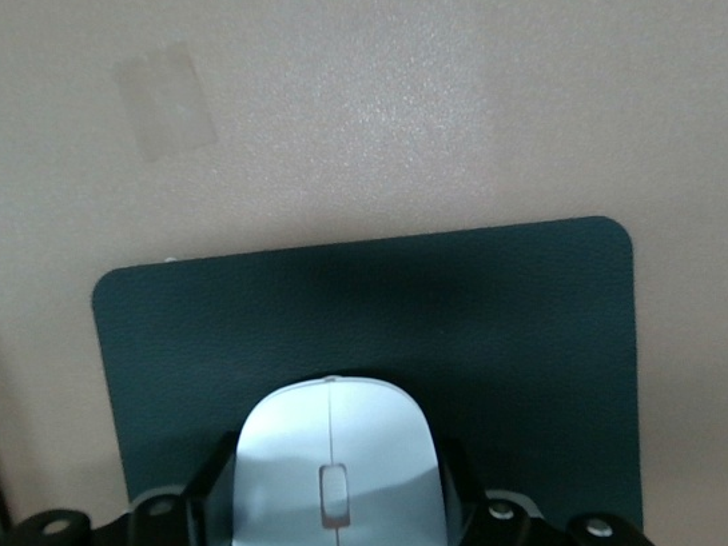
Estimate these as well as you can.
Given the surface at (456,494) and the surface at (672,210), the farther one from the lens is the surface at (672,210).
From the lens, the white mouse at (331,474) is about 13.4 cm away.
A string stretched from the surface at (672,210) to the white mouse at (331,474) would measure 12.2 cm.
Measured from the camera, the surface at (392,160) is 14.9 cm away.
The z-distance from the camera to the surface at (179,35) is 14.5 cm.
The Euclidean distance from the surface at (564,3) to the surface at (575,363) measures 10.4 cm.
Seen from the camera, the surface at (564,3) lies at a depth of 14.1 cm.
